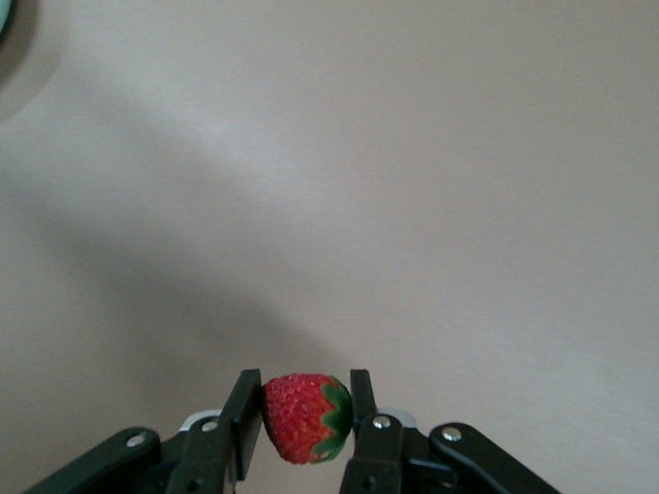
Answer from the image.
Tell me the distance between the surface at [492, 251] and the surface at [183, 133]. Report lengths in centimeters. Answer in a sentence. My estimate is 23.7 cm.
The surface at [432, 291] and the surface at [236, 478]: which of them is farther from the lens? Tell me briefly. The surface at [432, 291], by depth.
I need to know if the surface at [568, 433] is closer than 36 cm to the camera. Yep.
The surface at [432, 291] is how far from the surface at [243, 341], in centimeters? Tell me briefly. About 12.6 cm, straight-line.
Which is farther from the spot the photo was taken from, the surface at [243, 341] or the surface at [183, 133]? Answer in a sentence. That would be the surface at [183, 133].
